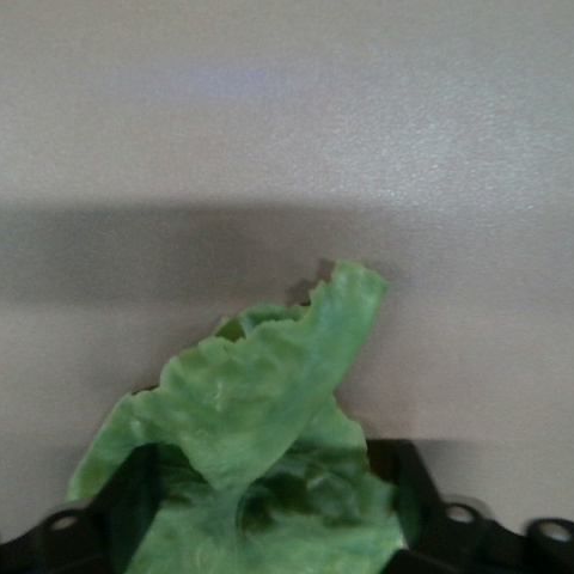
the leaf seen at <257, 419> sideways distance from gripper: left: 0.4 centimetres
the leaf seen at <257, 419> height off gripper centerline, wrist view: up: 2.6 centimetres
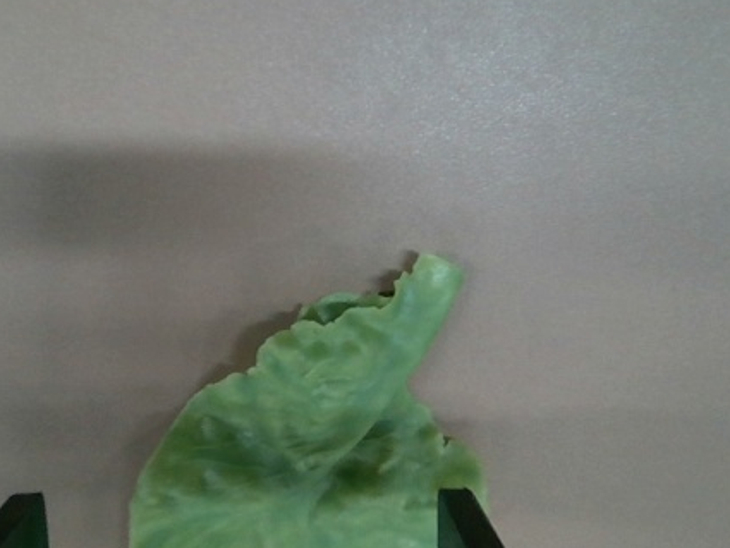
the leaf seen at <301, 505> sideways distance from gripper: right: 1.6 centimetres
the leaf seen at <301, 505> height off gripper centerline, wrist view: down: 2.4 centimetres
